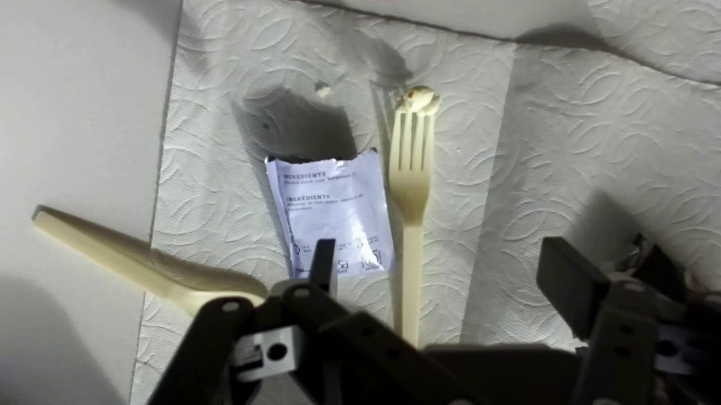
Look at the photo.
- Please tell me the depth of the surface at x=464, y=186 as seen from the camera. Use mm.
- approx. 230 mm
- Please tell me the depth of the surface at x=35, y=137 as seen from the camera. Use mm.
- approx. 220 mm
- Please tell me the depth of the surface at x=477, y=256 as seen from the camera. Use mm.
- approx. 233 mm
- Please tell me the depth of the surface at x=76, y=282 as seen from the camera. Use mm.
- approx. 227 mm
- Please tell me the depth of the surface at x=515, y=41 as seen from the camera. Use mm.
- approx. 229 mm
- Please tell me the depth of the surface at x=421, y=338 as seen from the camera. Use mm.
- approx. 236 mm
